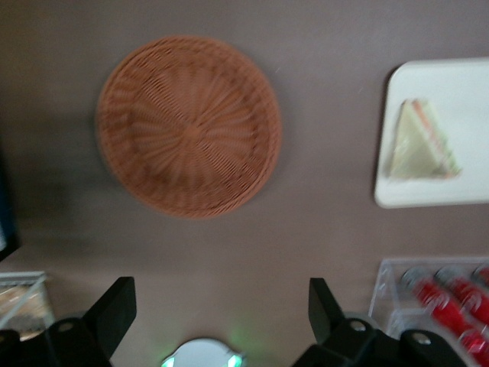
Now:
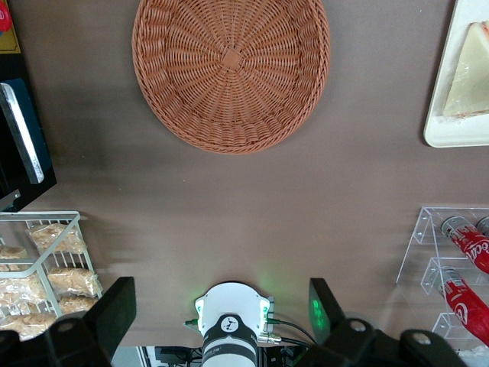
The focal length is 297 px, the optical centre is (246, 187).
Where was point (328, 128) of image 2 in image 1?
[286, 190]
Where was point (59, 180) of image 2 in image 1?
[25, 242]
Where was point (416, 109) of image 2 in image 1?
[365, 173]
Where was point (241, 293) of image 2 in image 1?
[211, 350]
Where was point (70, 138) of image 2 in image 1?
[37, 202]
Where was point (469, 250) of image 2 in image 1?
[428, 302]
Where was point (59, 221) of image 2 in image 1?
[22, 283]
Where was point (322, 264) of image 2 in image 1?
[291, 319]
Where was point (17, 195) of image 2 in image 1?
out of view
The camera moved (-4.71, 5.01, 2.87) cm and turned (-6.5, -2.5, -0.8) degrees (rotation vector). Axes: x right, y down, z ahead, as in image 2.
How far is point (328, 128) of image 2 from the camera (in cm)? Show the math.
In image 1: (286, 190)
Lens distortion: small
With the camera's turn undone = (286, 190) rotated by (6.5, 2.5, 0.8) degrees = (300, 157)
Shift in y = 157 − 128 = 29 px
Pixels from centre = 157 − 187 = -30 px
Depth = (focal length × move down − pixels from centre × move ahead) ÷ shift = (297 × 5.01 − (-30) × 2.87) ÷ 29 = (1487.97 − (-86.1)) ÷ 29 = 1574.07 ÷ 29 = 54.3 cm
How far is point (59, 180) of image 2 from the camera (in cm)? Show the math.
In image 1: (25, 242)
Lens distortion: small
With the camera's turn undone = (25, 242) rotated by (6.5, 2.5, 0.8) degrees = (47, 204)
Shift in y = 204 − 180 = 24 px
Pixels from centre = 204 − 187 = 17 px
Depth = (focal length × move down − pixels from centre × move ahead) ÷ shift = (297 × 5.01 − 17 × 2.87) ÷ 24 = (1487.97 − 48.79) ÷ 24 = 1439.18 ÷ 24 = 60.0 cm
